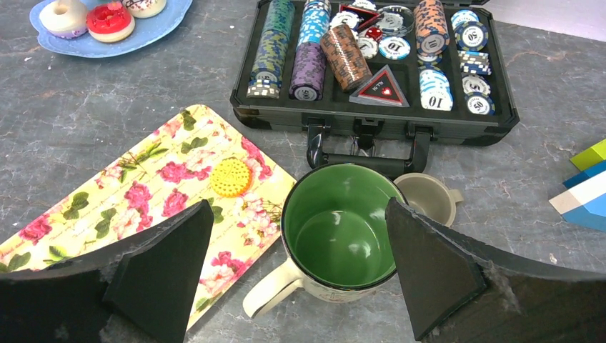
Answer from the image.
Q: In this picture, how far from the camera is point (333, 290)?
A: About 22.0 cm from the camera.
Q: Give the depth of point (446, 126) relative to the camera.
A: I'd estimate 34.9 cm.
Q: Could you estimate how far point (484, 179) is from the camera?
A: Its depth is about 36.8 cm.
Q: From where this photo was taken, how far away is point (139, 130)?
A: Its depth is about 41.4 cm.
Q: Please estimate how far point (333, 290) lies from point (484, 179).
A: Estimated: 25.7 cm.
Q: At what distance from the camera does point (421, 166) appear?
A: Depth: 35.1 cm.
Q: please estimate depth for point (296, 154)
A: Point (296, 154) sits about 39.0 cm away.
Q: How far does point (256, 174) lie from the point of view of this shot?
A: Depth: 37.4 cm.
